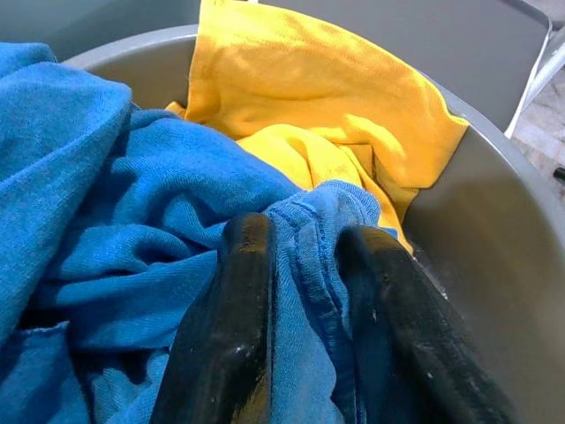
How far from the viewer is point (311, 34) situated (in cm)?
21.5

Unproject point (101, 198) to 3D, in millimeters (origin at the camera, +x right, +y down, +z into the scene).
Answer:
(-58, -4, 111)

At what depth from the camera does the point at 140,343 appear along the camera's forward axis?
0.108m

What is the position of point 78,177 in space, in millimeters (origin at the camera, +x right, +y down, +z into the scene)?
(-57, -9, 97)

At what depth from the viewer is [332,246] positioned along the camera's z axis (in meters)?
0.098

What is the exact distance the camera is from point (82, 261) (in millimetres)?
98

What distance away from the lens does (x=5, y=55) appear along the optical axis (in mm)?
114

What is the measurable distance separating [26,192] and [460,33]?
614 mm

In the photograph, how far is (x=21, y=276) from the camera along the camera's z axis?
0.081 metres

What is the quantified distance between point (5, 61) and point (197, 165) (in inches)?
2.67

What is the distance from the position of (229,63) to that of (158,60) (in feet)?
0.144

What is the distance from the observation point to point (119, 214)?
0.113m

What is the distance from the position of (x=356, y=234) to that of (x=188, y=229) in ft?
0.182

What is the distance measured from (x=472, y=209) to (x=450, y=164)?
3.3 cm

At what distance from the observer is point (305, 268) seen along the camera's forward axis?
0.093 metres

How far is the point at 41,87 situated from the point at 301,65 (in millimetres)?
156

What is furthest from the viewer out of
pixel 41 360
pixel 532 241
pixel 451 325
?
pixel 532 241

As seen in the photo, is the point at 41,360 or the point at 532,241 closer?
the point at 41,360

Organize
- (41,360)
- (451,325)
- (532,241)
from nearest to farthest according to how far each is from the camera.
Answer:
(451,325) → (41,360) → (532,241)

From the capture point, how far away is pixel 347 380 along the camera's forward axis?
91 mm

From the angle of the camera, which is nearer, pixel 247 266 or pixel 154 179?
pixel 247 266

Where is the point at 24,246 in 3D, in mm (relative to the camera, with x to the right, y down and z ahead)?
(-62, 9, 83)

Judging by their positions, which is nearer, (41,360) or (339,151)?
(41,360)
